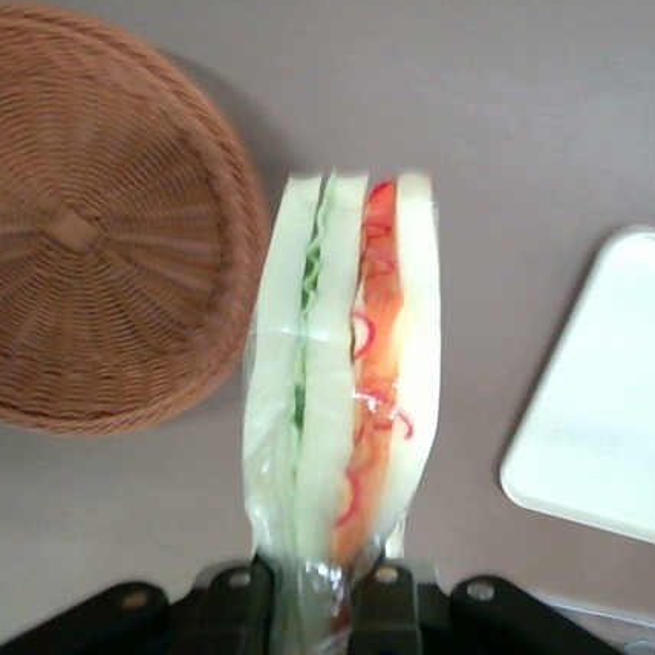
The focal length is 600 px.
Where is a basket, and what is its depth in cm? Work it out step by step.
Location: (89, 202)
Endpoints: (90, 19), (90, 433)
Apparent size = 433 − 19 = 414 px
Real size ≈ 28.8 cm
Depth = focal length × real size / apparent size = 600 × 28.8 / 414 = 41.7 cm
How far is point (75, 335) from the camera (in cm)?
45.2
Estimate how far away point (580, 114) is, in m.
0.450
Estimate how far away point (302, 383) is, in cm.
12.9
